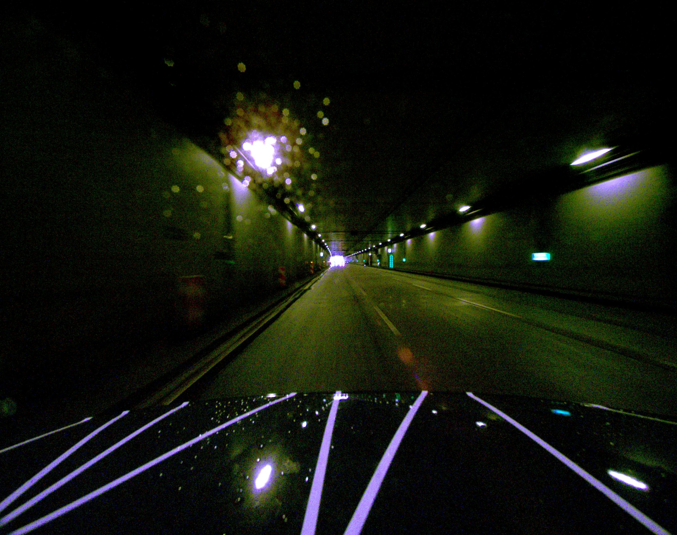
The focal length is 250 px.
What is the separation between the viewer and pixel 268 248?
1167 cm

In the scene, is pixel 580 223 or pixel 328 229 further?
pixel 328 229

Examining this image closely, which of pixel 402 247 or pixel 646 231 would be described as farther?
pixel 402 247

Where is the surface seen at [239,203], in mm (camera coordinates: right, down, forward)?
(-3232, -2076, 8272)

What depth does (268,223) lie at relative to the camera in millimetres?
11773

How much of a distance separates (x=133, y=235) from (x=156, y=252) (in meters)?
0.56

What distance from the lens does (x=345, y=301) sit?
32.9 feet

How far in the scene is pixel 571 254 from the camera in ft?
33.3

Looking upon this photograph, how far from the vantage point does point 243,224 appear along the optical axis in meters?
8.73

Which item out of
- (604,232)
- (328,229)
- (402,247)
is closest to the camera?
(604,232)

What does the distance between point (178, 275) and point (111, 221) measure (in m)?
1.72

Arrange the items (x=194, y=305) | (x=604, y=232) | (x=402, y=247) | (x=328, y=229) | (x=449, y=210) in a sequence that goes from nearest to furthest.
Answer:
(x=194, y=305), (x=604, y=232), (x=449, y=210), (x=328, y=229), (x=402, y=247)

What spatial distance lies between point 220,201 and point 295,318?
391cm

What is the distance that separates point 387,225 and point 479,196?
497 inches

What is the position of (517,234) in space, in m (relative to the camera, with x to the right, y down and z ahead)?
(9.31, -1.72, 13.16)

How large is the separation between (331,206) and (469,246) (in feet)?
33.9

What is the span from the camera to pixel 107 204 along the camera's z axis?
3624mm

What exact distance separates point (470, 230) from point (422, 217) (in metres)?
5.51

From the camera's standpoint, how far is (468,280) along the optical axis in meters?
14.9

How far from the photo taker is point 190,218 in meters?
5.61

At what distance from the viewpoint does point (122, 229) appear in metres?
3.88

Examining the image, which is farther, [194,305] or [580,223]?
[580,223]

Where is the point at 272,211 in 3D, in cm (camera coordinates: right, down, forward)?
(-320, -269, 1235)
